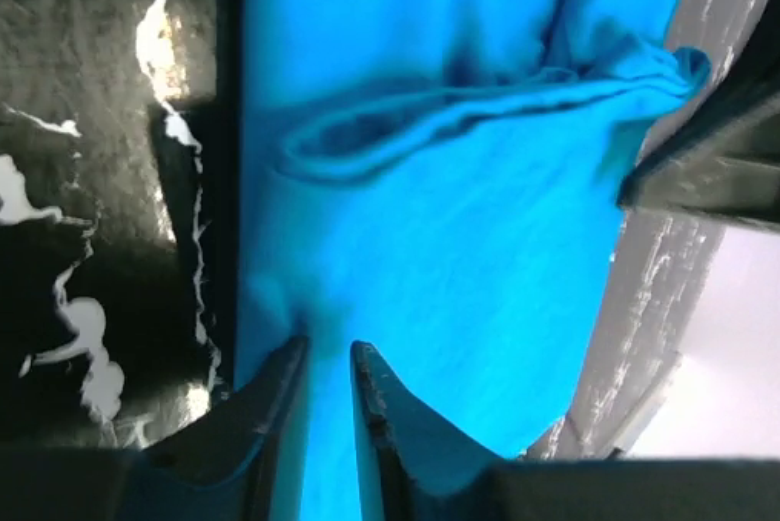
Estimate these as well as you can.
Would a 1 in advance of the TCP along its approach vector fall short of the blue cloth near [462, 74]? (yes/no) Yes.
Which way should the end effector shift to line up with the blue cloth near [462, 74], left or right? Looks like right.
